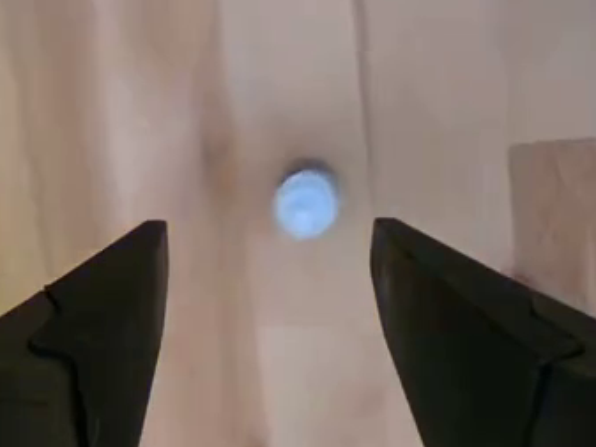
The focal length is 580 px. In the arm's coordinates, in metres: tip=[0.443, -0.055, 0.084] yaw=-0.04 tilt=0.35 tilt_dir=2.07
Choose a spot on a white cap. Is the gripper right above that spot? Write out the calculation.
White cap: at (306, 204)
Where the gripper would land: (292, 208)
Error right in the image ≈ 0.004 m
Error up in the image ≈ 0.001 m
Image right, in the arm's axes = (cos(yaw), sin(yaw)) = (cos(-0.04), sin(-0.04)) = (0.999, -0.040)
Image up, in the arm's axes = (-sin(yaw), cos(yaw)) = (0.040, 0.999)
Move = error right · image right + error up · image up = 0.004 · (0.999, -0.040) + 0.001 · (0.040, 0.999) = (0.004, 0.001) m
New position = tip + move = (0.443, -0.055) + (0.004, 0.001) = (0.447, -0.054) m
Length of the move = √(0.004² + 0.001²) = 0.004 m
Lined up (within 0.02 m)? 0.004 < 0.02, so yes
